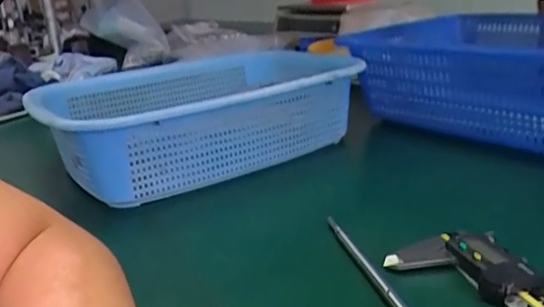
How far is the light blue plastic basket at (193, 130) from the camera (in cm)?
55.6
